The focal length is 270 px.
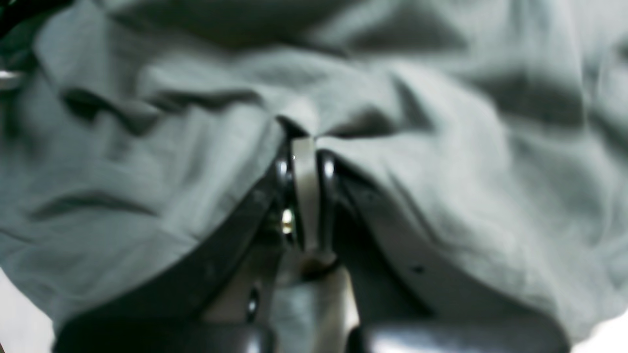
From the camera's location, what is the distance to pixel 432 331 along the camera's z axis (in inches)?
1.48

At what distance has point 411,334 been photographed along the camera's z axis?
1.47 inches

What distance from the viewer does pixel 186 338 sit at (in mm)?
37

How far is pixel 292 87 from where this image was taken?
0.473ft
